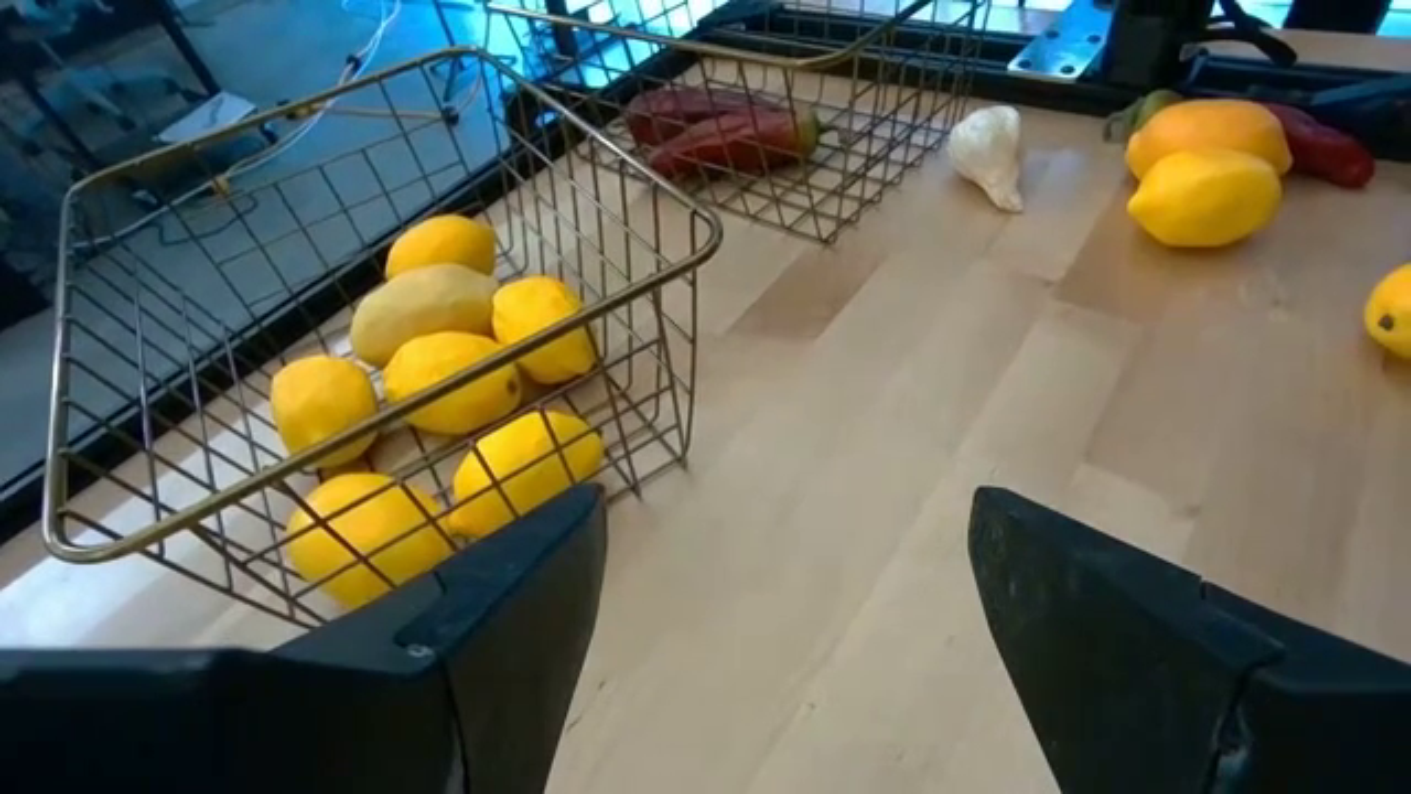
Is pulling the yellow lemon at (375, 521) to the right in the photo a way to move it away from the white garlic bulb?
No

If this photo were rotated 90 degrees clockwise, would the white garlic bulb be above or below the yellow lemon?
Below

